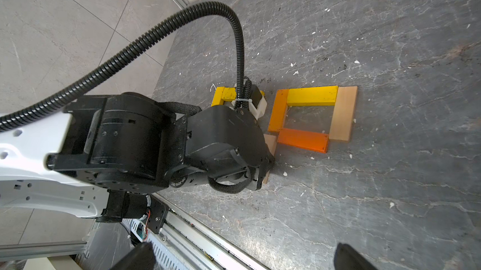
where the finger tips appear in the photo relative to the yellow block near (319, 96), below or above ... Below
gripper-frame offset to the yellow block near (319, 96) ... Right: 13 cm, then up: 1 cm, then forward: 28 cm
